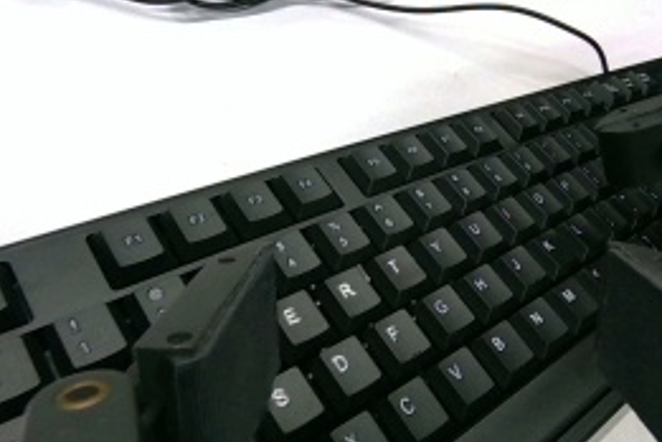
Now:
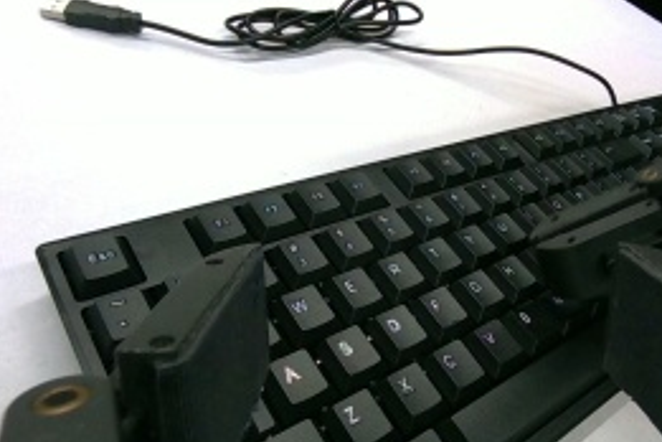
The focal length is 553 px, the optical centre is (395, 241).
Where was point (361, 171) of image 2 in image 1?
[313, 163]
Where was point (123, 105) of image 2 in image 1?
[27, 79]
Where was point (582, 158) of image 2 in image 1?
[570, 140]
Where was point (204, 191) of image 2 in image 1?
[124, 189]
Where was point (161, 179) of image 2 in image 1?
[71, 174]
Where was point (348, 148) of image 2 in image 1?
[303, 129]
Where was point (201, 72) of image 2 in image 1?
[128, 36]
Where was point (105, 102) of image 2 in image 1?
[4, 76]
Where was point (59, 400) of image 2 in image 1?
on the gripper
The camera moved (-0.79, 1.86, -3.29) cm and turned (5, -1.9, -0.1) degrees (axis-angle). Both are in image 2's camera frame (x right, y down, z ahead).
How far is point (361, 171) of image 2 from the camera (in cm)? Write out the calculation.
Match in image 1: (313, 163)
Lens distortion: small
Corrected for the turn = (313, 163) rotated by (-5, 1.9, 0.1) degrees = (332, 212)
Shift in y = 212 - 171 = 41 px
Pixels from centre = 212 - 241 = -29 px
Depth = (focal length × move down - pixels from centre × move ahead) / shift = (553 × 1.86 - (-29) × (-3.29)) / 41 = (1028.58 - 95.41) / 41 = 933.17 / 41 = 22.8 cm
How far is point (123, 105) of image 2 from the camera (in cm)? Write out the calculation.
Match in image 1: (27, 79)
Lens distortion: small
Corrected for the turn = (27, 79) rotated by (-5, 1.9, 0.1) degrees = (60, 132)
Shift in x = 60 - 123 = -63 px
Pixels from centre = 60 - 395 = -335 px
Depth = (focal length × move right - pixels from centre × move ahead) / shift = (553 × (-0.79) - (-335) × (-3.29)) / (-63) = (-436.87 - 1102.15) / (-63) = -1539.02 / (-63) = 24.4 cm
